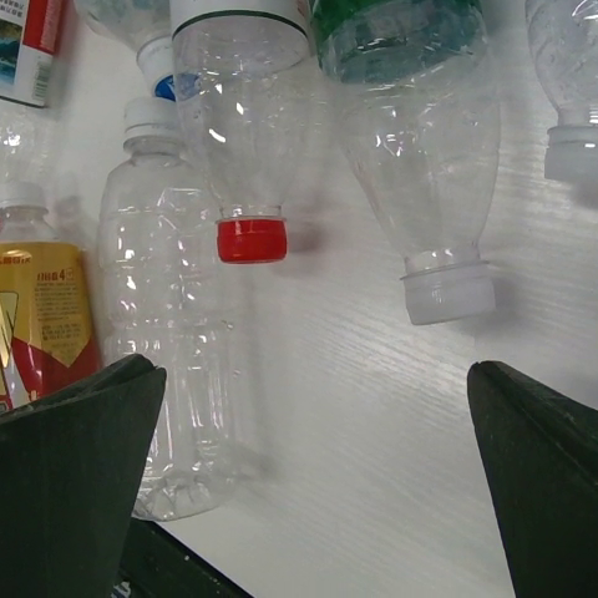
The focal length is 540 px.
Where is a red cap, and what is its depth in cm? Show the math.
Position in the image: (251, 238)
Edges: (217, 240), (287, 240)
Size in the image = 287 - 217 = 70 px
Actual size ≈ 3.2 cm
Distance = focal length × actual size / size in the image = 540 × 3.2 / 70 = 24.7 cm
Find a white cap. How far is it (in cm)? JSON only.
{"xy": [446, 293], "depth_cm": 19.3}
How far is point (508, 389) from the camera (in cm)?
11.7
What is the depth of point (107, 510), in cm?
11.3
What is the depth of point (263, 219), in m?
0.243
